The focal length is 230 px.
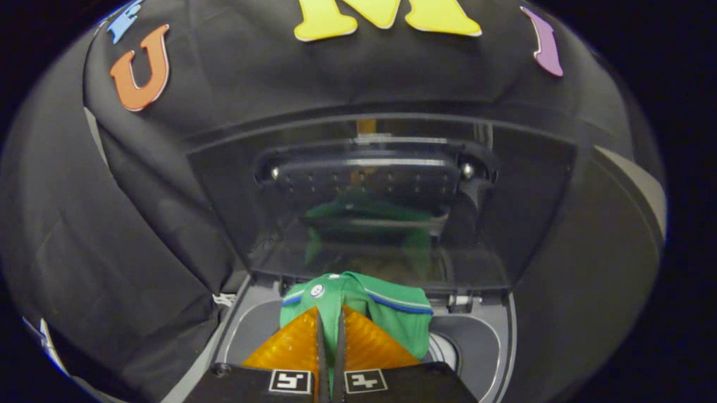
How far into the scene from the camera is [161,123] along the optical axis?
407 mm

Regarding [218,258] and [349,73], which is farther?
[218,258]

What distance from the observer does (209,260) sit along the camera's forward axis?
777 millimetres

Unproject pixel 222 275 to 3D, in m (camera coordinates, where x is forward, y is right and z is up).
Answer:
(0.843, -0.613, -0.382)

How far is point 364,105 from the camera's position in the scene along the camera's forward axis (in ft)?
1.382

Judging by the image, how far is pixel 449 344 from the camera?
223mm

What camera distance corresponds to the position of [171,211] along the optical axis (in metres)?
0.617

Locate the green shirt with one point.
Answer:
[369,300]

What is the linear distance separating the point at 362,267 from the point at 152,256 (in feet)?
2.831

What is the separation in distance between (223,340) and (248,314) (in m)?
0.057

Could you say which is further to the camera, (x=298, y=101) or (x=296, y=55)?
(x=298, y=101)

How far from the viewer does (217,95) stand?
0.389 m

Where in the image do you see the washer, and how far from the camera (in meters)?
(482, 342), 0.185 meters

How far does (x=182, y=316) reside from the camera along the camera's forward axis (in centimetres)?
66.6

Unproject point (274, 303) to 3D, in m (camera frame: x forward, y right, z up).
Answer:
(0.250, -0.106, -0.150)

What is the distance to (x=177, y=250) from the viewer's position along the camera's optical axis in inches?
26.40

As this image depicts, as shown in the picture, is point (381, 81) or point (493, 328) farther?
point (381, 81)

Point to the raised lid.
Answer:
(369, 194)

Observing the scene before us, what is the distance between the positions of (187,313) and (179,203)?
2.036ft

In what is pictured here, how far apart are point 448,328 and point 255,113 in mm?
567
